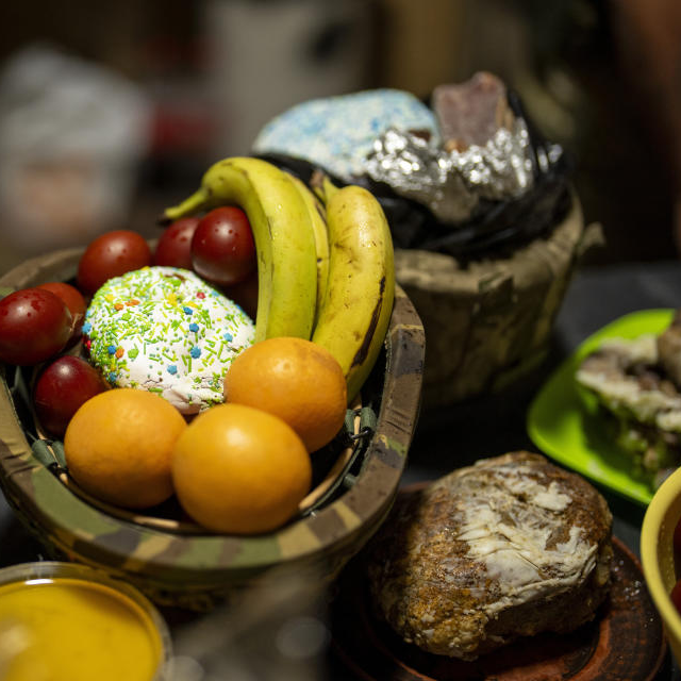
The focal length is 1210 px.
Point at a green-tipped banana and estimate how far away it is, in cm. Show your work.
Location: (355, 283)
Edges: (351, 402), (360, 187)
Size in pixels = sqrt((360 - 351)^2 + (402 - 187)^2) = 215 px
Physical size ≈ 12.8 cm
Distance from the camera = focal length * physical size / size in pixels = 1210 * 12.8 / 215 = 72.0 cm
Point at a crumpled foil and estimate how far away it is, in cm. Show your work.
Location: (458, 170)
Edges: (364, 172), (560, 155)
Size in pixels = sqrt((560 - 364)^2 + (172 - 155)^2) = 197 px
Physical size ≈ 13.8 cm
Distance from the camera = focal length * physical size / size in pixels = 1210 * 13.8 / 197 = 84.8 cm
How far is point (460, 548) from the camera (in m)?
0.69
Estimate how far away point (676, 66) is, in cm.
115.5
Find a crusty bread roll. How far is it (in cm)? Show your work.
Location: (492, 557)
Edges: (372, 593), (611, 520)
Size in pixels = sqrt((611 - 372)^2 + (593 - 520)^2) = 250 px
Physical size ≈ 14.2 cm
Distance from the camera = focal length * physical size / size in pixels = 1210 * 14.2 / 250 = 68.7 cm
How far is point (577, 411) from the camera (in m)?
0.91
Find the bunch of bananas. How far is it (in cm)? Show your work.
Location: (311, 259)
Edges: (230, 159), (381, 346)
Size in pixels = sqrt((381 - 230)^2 + (346 - 159)^2) = 240 px
Physical size ≈ 14.5 cm
Distance from the camera = focal length * physical size / size in pixels = 1210 * 14.5 / 240 = 73.1 cm
